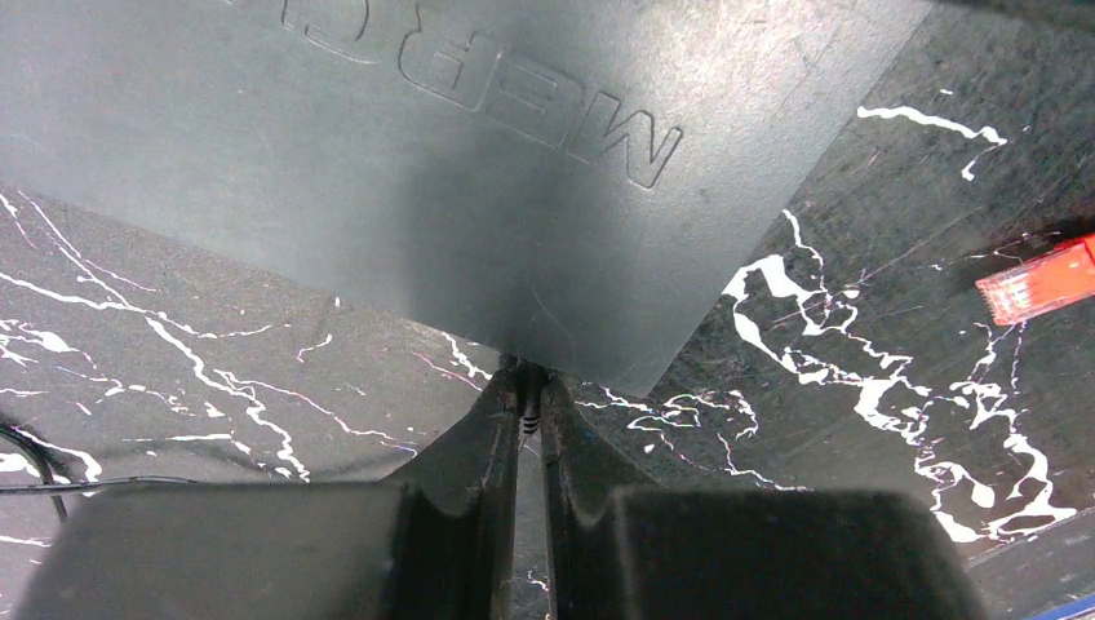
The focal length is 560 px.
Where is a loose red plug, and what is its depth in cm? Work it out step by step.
Pixel: (1033, 282)
Endpoints: (1034, 258), (1053, 310)
Apparent size = sqrt((1053 - 1034)^2 + (310 - 258)^2) = 55 px
Actual size ≈ 1.3 cm
Depth = focal length * actual size / apparent size = 560 * 1.3 / 55 = 13.2 cm
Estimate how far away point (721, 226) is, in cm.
10.1
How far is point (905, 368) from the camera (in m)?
0.156
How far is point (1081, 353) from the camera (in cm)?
15.4
